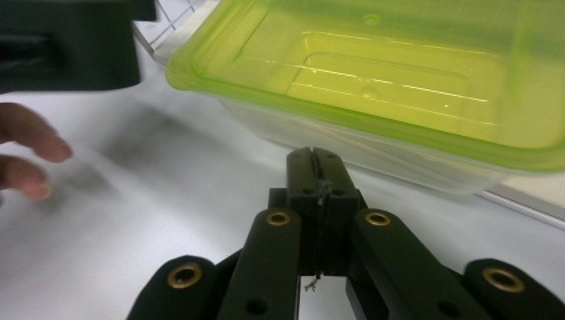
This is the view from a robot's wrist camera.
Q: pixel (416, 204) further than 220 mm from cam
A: no
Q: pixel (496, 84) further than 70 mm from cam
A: yes
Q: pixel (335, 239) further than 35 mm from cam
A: yes
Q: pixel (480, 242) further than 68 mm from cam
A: yes
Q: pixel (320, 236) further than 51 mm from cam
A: yes
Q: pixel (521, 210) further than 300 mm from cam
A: no
